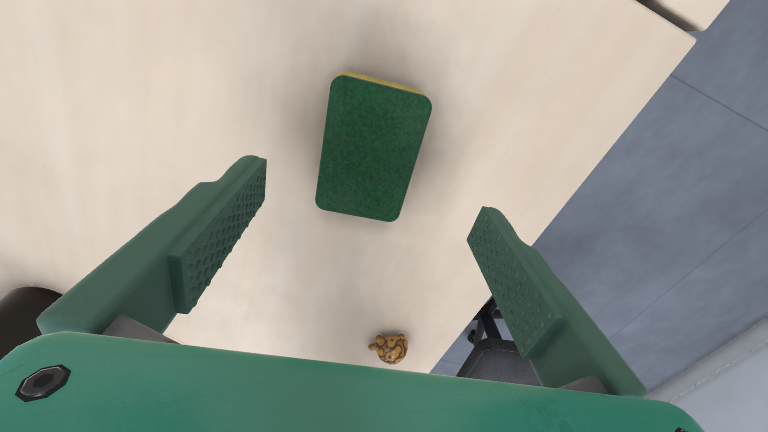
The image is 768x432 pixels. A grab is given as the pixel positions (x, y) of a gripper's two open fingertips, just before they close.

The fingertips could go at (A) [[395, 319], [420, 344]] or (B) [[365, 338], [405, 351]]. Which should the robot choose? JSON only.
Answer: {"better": "B", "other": "misses"}

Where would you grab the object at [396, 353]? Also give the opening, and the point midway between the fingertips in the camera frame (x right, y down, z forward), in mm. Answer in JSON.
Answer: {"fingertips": [[365, 358], [421, 330]], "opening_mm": 81, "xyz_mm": [10, 152, 347]}

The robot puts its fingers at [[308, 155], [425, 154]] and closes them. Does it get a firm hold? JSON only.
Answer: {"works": true}

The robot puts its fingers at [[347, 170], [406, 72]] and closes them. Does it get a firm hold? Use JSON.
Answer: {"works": false, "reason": "finger_hits_object"}

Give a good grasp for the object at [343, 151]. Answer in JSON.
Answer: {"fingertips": [[311, 134], [424, 158]]}

